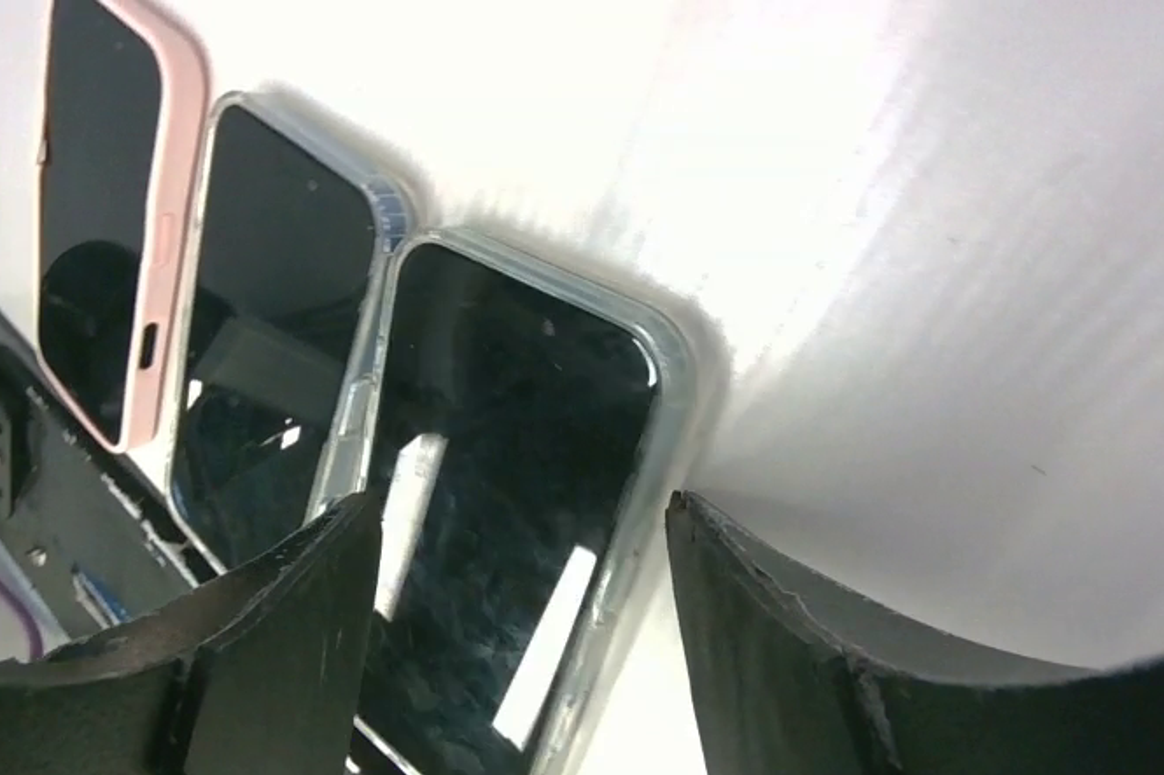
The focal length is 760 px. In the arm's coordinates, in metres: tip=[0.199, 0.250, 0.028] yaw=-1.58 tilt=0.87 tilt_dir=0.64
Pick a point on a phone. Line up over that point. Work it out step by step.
Phone: at (128, 69)
Going straight down, the gripper lands at: (554, 492)
Error right in the picture ≈ -0.149 m
Error up in the picture ≈ 0.101 m
Picture right, in the arm's axes = (cos(yaw), sin(yaw)) = (cos(-1.58), sin(-1.58)) = (-0.009, -1.000)
Picture up, in the arm's axes = (-sin(yaw), cos(yaw)) = (1.000, -0.009)
Move = error right * picture right + error up * picture up = -0.149 * (-0.009, -1.000) + 0.101 * (1.000, -0.009) = (0.102, 0.148) m
New position = tip + move = (0.199, 0.250) + (0.102, 0.148) = (0.301, 0.398) m
Length of the move = sqrt(0.102^2 + 0.148^2) = 0.180 m
Lined up to begin with (within 0.02 m)? 0.180 >= 0.02, so no
